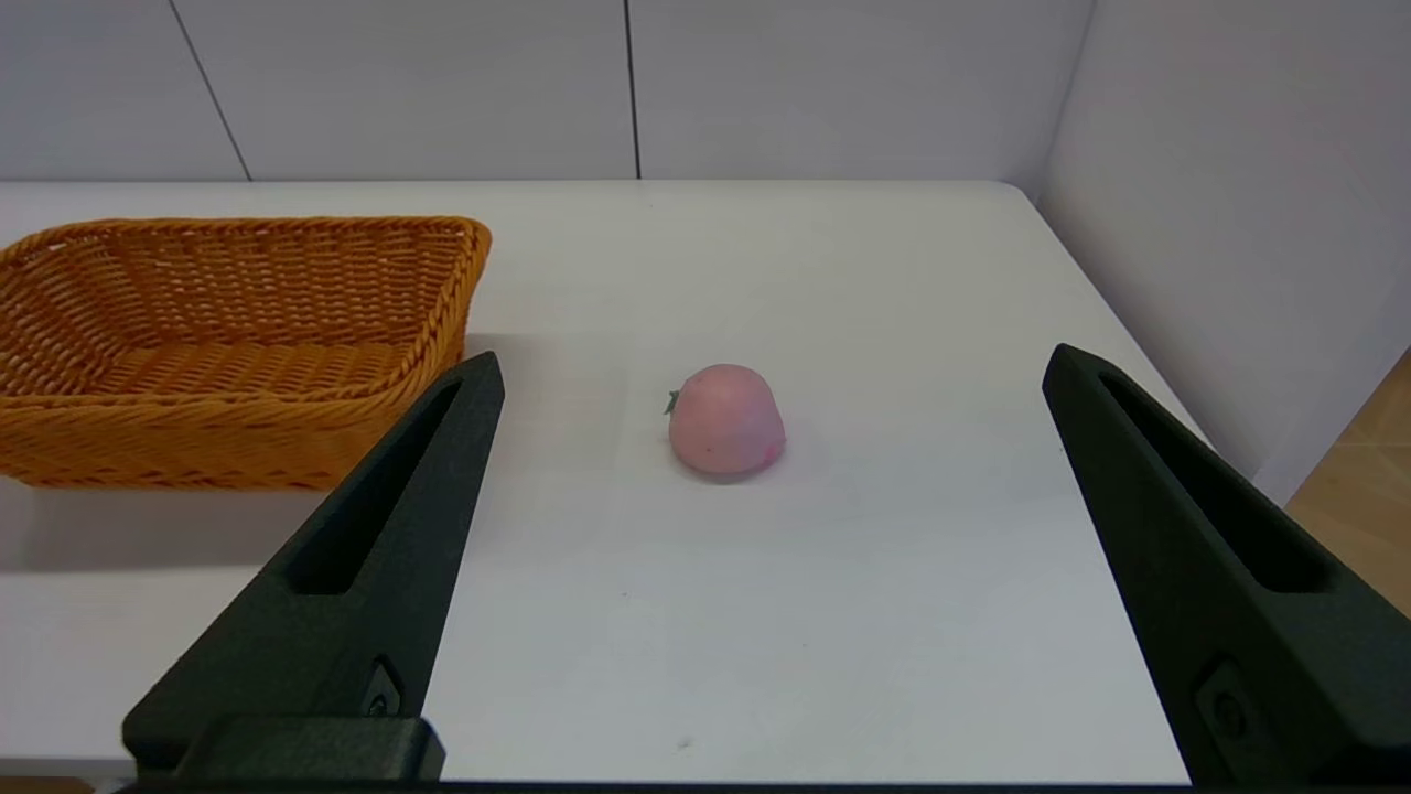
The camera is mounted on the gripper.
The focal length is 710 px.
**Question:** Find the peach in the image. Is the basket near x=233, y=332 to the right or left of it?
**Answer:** Left.

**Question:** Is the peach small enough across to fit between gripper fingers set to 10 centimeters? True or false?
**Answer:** True.

